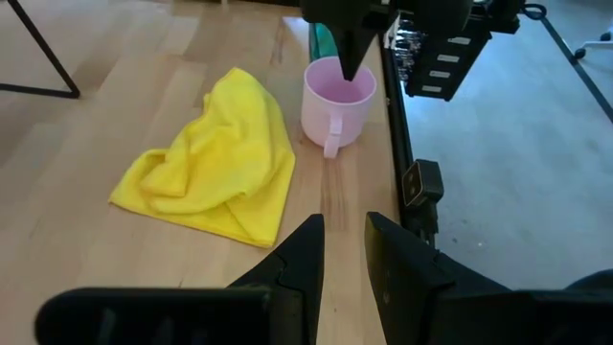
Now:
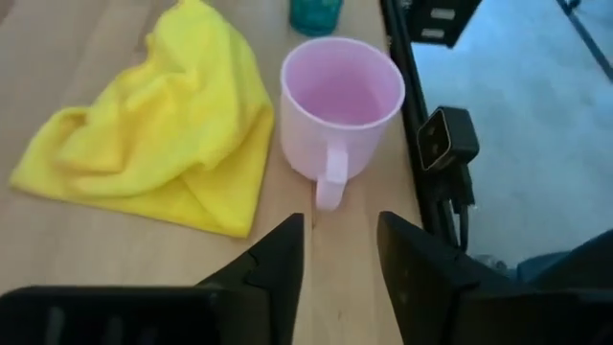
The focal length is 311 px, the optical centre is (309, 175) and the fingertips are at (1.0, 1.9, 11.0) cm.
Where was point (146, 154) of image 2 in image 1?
[201, 185]
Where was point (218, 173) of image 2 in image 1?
[253, 201]
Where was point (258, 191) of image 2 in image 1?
[280, 215]
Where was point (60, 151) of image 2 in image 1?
[145, 180]
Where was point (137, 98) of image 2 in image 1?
[198, 143]
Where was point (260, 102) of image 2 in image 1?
[285, 151]
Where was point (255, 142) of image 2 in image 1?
[280, 180]
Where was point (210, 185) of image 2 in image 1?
[246, 209]
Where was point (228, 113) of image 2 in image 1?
[261, 158]
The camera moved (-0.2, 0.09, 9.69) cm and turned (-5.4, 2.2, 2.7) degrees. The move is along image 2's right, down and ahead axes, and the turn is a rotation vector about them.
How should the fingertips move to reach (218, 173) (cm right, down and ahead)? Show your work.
Match in image 1: (253, 201)
Lens distortion: small
Without the rotation = (253, 201) rotated by (5.4, -2.2, -2.7) degrees = (241, 175)
Disparity in x = 241 − 218 = 23 px
Pixels from centre = 241 − 309 = -68 px
Depth = (focal length × move right − pixels from centre × move ahead) ÷ disparity = (311 × (-0.2) − (-68) × 9.69) ÷ 23 = (-62.2 − (-658.92)) ÷ 23 = 596.72 ÷ 23 = 25.9 cm
Right of the camera = (x − centre x) × depth ÷ focal length = (218 − 309) × 25.9 ÷ 311 = -7.6 cm
Down from the camera = (y − centre y) × depth ÷ focal length = (173 − 175) × 25.9 ÷ 311 = -0.2 cm
Offset = (right, down, depth) − fingertips = (-7.6, -0.2, 25.9) − (1.0, 1.9, 11.0) = (-8.6, -2.1, 14.9) cm
Between the fingers? no
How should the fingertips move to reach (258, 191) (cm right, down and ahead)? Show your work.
Match in image 1: (280, 215)
Lens distortion: small, but the parallax is too slight for a reliable depth
Estimated depth ≈ 26.3 cm
Right of the camera = (x − centre x) × depth ÷ focal length = (258 − 309) × 26.3 ÷ 311 = -4.3 cm
Down from the camera = (y − centre y) × depth ÷ focal length = (191 − 175) × 26.3 ÷ 311 = 1.4 cm
Offset = (right, down, depth) − fingertips = (-4.3, 1.4, 26.3) − (1.0, 1.9, 11.0) = (-5.3, -0.5, 15.3) cm
Between the fingers? no
